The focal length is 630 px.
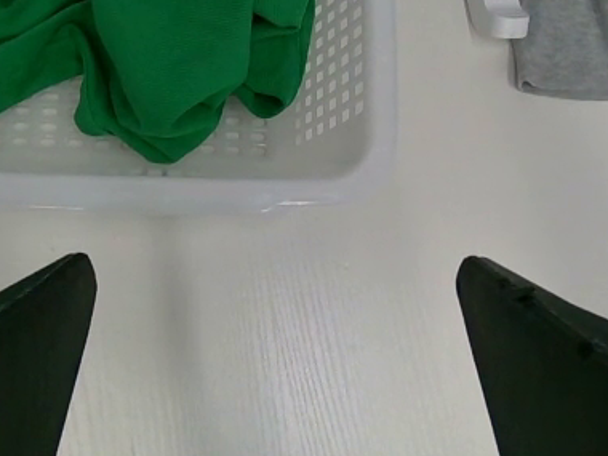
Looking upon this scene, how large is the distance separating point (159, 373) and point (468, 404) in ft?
0.635

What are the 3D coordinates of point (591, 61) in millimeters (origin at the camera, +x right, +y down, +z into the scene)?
(212, -123, 457)

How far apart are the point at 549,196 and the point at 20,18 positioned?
0.356 metres

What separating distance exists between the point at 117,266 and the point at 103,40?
0.129 m

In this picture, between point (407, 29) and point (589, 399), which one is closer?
point (589, 399)

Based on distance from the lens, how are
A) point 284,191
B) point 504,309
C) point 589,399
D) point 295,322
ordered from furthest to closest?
point 295,322, point 284,191, point 504,309, point 589,399

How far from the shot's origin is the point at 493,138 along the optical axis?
433 mm

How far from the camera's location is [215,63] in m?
0.321

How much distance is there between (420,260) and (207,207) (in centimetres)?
17.6

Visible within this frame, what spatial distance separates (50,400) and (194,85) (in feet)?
0.753

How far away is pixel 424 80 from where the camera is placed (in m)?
0.426

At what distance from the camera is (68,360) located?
0.430 ft

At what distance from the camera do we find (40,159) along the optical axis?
1.181ft

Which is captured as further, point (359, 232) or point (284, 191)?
point (359, 232)

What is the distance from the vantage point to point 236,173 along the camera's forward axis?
38.4 cm

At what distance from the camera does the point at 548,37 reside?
45.1 centimetres

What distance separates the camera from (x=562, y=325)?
10.1 cm

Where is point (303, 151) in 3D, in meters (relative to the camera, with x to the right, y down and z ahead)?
(-0.001, -0.046, 0.370)

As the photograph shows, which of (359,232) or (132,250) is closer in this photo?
(132,250)

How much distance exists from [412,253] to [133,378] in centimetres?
18.7

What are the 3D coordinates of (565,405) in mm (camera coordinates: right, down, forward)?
(40, 27, 98)

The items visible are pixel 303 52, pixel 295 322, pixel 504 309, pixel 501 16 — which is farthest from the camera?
pixel 501 16

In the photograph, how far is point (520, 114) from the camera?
17.33 inches
